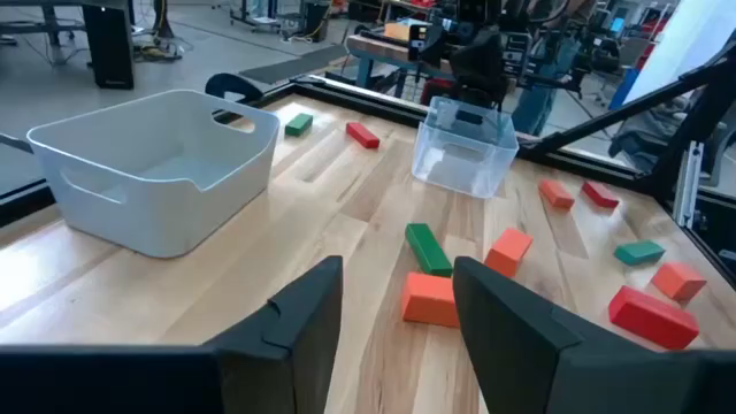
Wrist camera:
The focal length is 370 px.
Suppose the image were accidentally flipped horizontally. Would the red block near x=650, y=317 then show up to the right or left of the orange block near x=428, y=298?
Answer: left
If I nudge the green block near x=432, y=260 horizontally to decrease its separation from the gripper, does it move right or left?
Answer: left
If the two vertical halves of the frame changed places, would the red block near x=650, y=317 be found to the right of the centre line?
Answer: no
